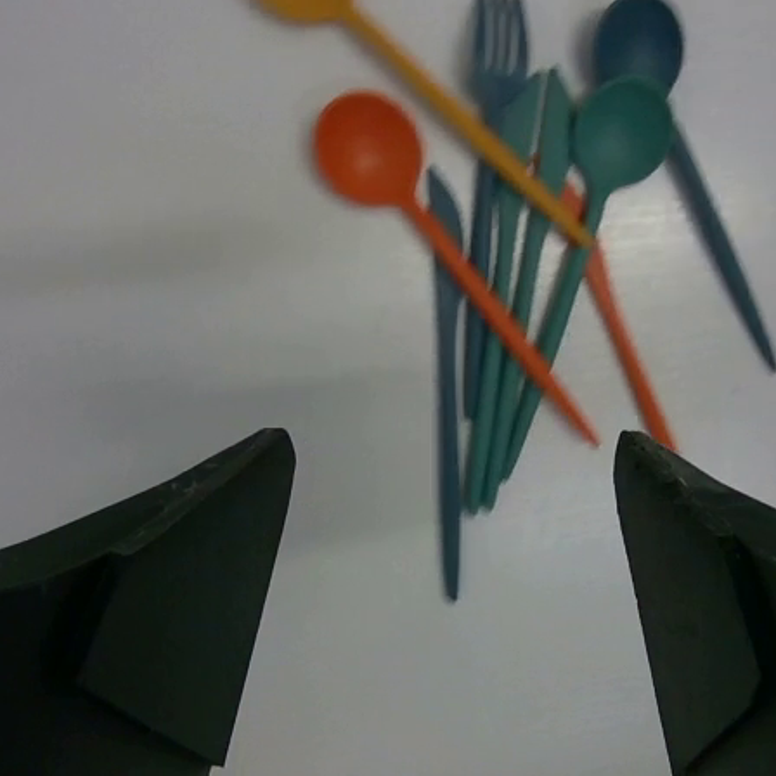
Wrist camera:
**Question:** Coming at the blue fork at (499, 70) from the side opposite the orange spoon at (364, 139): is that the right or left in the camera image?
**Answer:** Right

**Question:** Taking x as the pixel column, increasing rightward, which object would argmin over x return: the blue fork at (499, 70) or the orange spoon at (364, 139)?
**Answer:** The orange spoon

